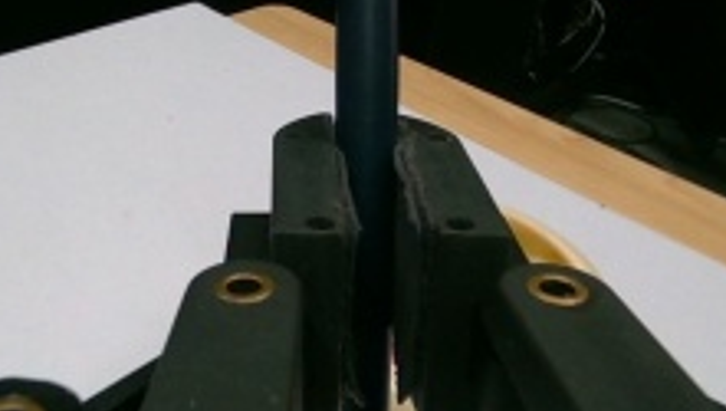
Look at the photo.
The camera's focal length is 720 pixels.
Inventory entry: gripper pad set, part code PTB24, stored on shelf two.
Query: If I'm looking through this camera, how far away is the spot @ (543, 244) in millimetres?
Result: Approximately 234 millimetres.
Query: What is the distance between the camera and point (635, 106) in millimetres?
Result: Point (635, 106) sits about 1913 millimetres away.
Query: What distance separates point (54, 1) from the camera in millimetres?
Result: Close to 1121 millimetres.
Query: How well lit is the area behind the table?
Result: It is very dark, with little detail visible.
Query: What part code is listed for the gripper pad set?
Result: PTB24
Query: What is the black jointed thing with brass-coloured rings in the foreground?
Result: a robot gripper
Query: Tell me the depth offset from the stick @ (366, 4) to point (44, 212). Measure in millimetres.
Result: Roughly 280 millimetres farther from the camera.
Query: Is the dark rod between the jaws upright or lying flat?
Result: The rod looks upright in the picture.
